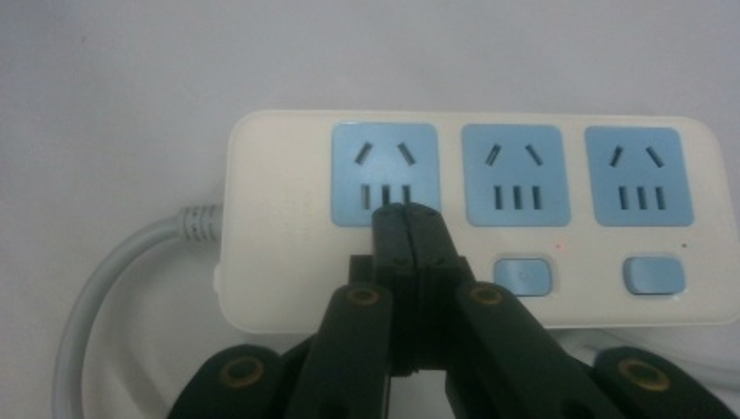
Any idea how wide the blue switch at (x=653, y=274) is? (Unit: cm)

1.1

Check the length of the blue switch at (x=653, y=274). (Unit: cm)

1.9

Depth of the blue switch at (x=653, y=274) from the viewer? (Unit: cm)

11.8

